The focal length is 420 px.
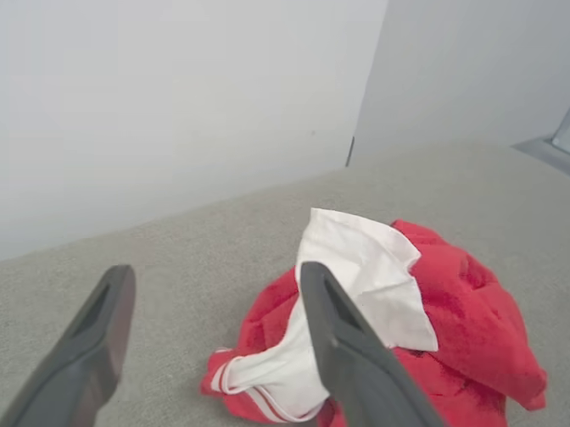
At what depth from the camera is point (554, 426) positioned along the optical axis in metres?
0.32

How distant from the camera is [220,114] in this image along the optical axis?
56.9 cm

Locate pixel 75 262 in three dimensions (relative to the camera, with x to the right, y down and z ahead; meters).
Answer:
(-0.192, 0.045, 0.362)

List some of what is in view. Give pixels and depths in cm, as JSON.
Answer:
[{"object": "garment", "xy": [446, 336], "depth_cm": 24.0}]

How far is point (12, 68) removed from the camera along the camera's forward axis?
1.283ft

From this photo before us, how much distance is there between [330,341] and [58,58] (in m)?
0.46

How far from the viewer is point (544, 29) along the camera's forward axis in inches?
37.33

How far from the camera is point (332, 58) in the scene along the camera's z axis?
0.64 metres

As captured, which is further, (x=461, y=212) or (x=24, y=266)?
(x=461, y=212)

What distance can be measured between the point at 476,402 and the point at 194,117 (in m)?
0.44

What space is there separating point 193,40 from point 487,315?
0.43 meters

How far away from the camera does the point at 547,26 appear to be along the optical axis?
0.94 m

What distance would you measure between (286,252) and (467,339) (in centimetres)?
19.0

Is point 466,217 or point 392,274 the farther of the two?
point 466,217

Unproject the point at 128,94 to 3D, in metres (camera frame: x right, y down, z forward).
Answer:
(-0.188, -0.145, 0.479)

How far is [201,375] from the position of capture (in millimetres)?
294

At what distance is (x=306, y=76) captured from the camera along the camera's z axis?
2.046 ft

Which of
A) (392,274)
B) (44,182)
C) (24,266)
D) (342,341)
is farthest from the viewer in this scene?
(44,182)
